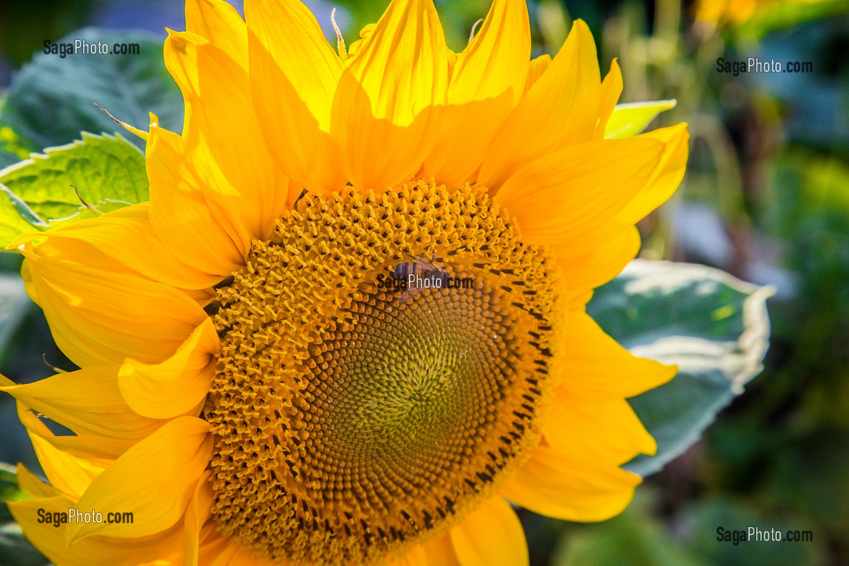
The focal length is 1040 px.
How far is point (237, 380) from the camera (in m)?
0.248
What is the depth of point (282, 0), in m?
0.233
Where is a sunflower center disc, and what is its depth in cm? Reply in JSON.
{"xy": [375, 374], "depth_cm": 26.6}
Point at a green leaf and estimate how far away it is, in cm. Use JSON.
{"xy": [686, 340], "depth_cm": 35.6}
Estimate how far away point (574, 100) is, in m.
0.257
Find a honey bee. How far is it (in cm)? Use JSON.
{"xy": [420, 275], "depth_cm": 26.5}
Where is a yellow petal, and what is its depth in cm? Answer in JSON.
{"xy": [226, 139], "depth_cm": 23.8}
